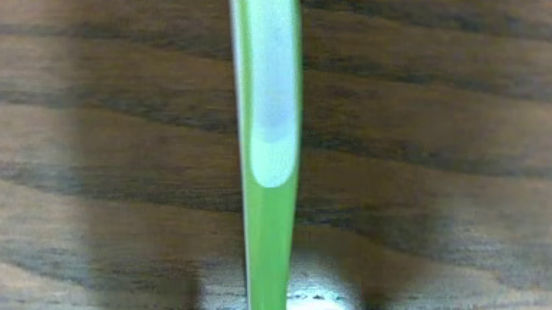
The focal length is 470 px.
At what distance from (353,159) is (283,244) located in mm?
20

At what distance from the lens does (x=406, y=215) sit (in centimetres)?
8.9

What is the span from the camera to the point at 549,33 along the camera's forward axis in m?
0.080

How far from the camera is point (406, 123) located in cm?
8.4

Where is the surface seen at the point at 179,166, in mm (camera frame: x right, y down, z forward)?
(-18, 2, 87)

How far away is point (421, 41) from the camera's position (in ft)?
0.265

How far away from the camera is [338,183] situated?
0.087 m

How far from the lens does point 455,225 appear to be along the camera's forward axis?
0.089 metres

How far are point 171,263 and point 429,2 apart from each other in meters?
0.067

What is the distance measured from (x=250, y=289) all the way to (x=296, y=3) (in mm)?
53

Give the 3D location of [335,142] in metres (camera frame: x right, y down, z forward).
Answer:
(0.011, -0.002, 0.085)

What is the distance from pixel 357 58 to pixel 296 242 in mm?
36

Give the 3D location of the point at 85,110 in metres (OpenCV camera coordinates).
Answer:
(-0.034, -0.008, 0.084)

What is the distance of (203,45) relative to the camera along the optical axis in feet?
0.267

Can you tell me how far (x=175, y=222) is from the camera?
3.53 inches

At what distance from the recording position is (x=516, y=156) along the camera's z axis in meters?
0.086

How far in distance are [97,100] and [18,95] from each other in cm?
1.4

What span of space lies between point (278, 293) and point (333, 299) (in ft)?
0.039
